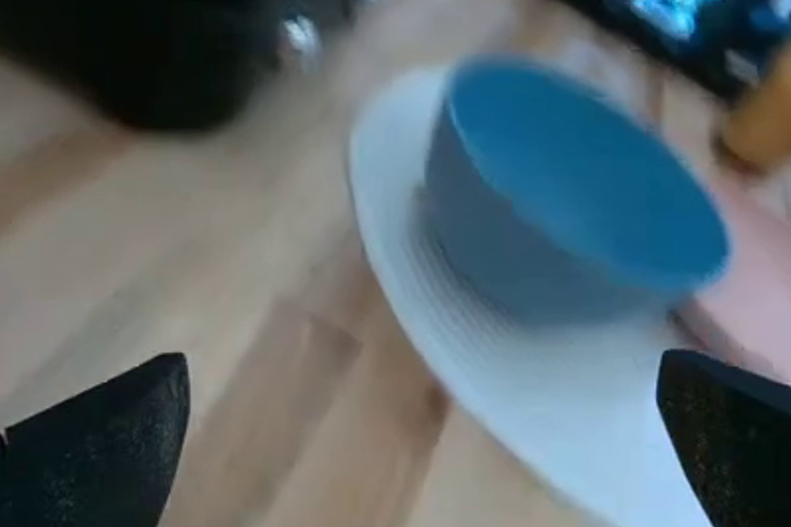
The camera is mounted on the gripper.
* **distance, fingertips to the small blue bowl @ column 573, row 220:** 26.4 cm
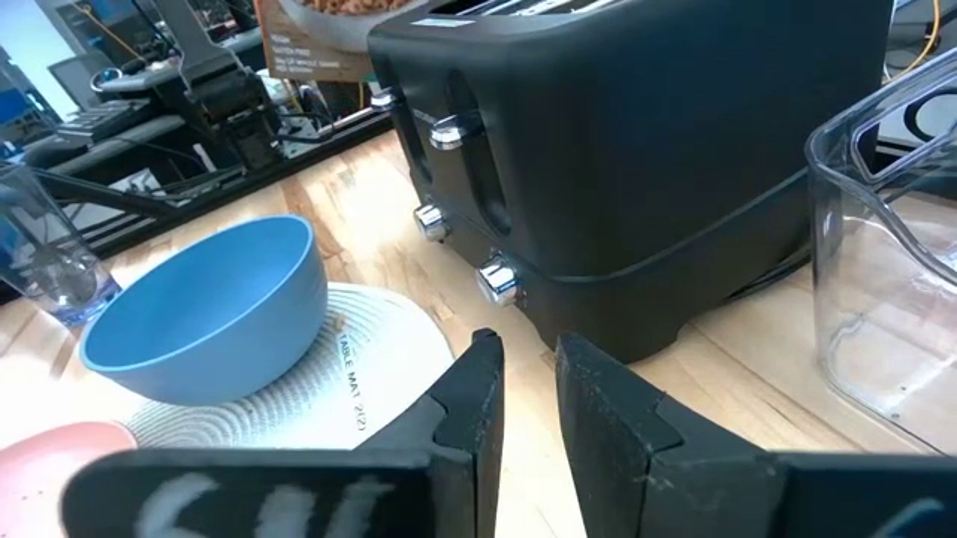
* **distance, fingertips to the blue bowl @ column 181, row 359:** 22.7 cm
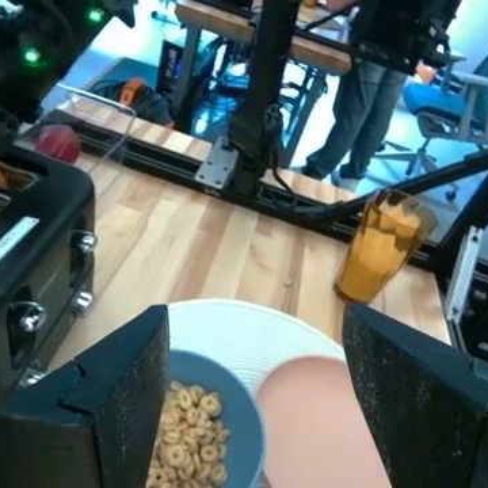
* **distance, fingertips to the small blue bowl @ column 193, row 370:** 33.2 cm
